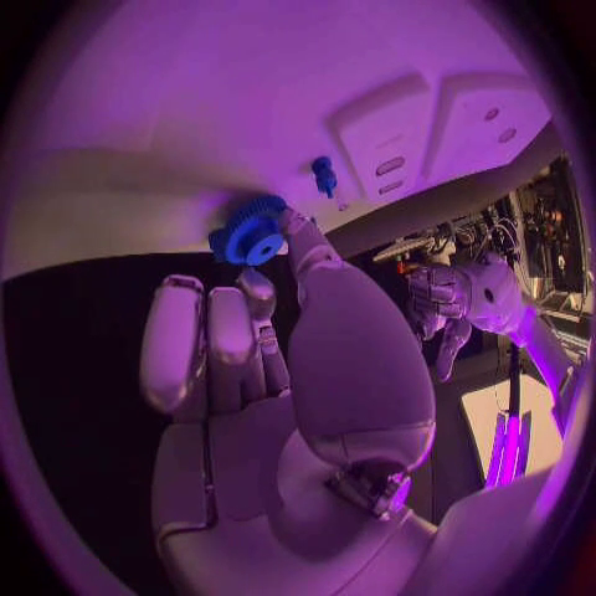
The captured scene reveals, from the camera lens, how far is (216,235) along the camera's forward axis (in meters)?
0.14

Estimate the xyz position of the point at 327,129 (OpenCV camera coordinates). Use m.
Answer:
(0.018, -0.071, 0.070)

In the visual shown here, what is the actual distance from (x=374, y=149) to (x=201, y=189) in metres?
0.11

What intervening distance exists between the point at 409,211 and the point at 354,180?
0.18 metres

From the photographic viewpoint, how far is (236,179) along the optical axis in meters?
0.09

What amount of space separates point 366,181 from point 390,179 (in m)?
0.02

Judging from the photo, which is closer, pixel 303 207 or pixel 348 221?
pixel 303 207

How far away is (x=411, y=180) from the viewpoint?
124 millimetres

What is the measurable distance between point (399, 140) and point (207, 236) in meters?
0.17

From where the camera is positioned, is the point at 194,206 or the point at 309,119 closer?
the point at 309,119

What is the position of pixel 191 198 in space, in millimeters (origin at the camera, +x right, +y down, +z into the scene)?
(-65, -51, 89)

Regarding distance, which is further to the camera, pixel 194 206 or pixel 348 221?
pixel 348 221

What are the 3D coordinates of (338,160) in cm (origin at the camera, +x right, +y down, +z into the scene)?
(3.0, -7.5, 9.7)

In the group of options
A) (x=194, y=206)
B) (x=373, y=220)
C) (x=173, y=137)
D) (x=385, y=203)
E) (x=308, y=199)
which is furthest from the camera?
(x=373, y=220)

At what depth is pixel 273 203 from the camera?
4.56 inches

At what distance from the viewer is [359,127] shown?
65 mm

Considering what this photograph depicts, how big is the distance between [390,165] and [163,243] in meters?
0.19

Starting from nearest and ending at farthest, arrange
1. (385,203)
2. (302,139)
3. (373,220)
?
(302,139)
(385,203)
(373,220)

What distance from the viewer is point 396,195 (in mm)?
159

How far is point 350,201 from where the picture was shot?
16.5 cm

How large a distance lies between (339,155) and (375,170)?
33 millimetres

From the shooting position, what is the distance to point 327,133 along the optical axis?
2.86 inches

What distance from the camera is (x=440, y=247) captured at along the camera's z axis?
1.02m
